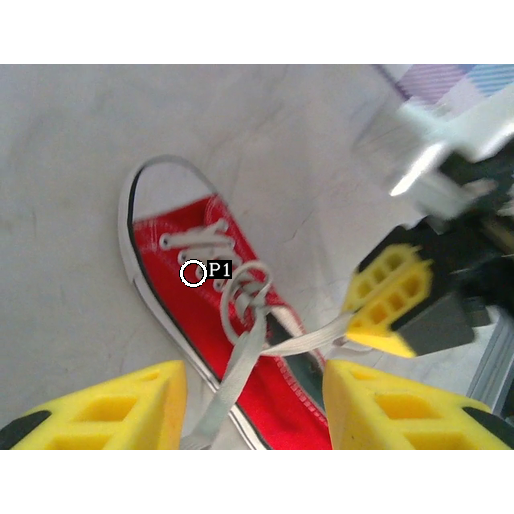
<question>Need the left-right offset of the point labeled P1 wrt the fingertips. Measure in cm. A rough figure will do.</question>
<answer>4 centimetres to the left</answer>
